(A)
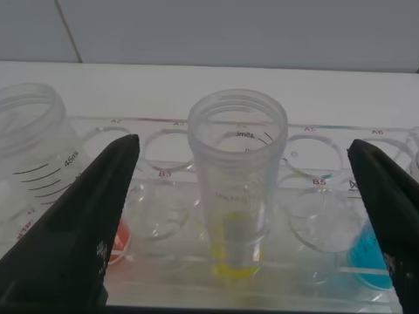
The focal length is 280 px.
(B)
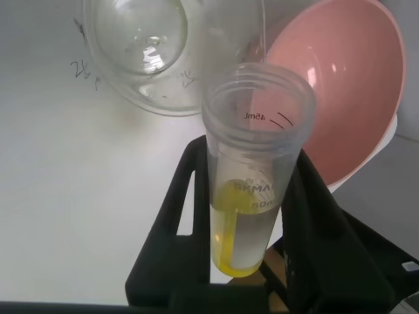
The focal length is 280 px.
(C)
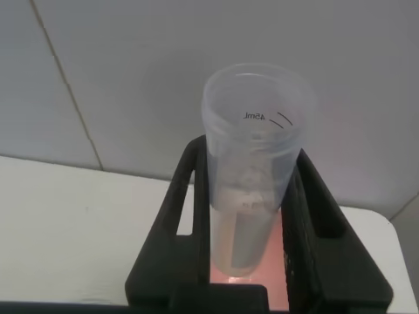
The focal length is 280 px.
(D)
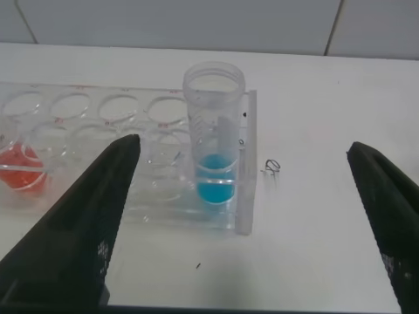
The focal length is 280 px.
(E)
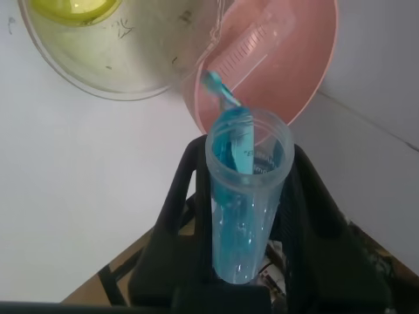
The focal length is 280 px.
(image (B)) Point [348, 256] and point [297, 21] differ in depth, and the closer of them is point [348, 256].
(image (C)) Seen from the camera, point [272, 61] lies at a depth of 9.1 in.
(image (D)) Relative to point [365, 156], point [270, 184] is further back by 5.7 in.
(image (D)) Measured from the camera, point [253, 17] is 13.6 in away.
